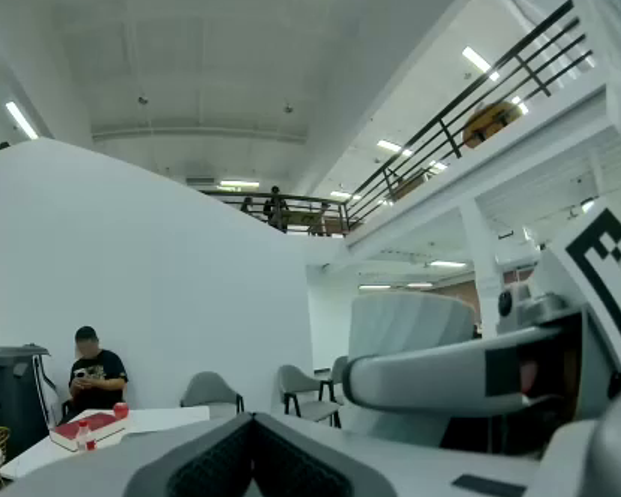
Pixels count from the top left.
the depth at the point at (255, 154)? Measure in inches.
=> Approx. 240.6 inches.
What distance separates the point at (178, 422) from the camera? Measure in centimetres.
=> Approx. 67.3 centimetres.
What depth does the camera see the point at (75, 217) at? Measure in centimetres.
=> Approx. 149.2 centimetres.
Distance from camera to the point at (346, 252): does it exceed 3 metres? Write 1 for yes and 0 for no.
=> 1
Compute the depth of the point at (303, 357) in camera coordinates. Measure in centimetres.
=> Approx. 200.1 centimetres.
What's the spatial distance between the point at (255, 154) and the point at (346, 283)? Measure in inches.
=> Approx. 164.5 inches.
